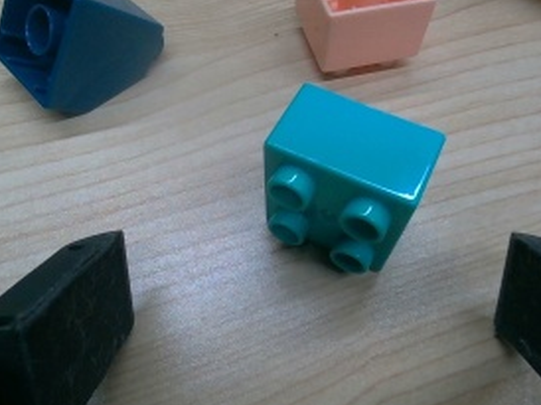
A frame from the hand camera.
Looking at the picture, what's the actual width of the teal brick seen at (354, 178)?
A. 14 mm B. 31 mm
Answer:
B
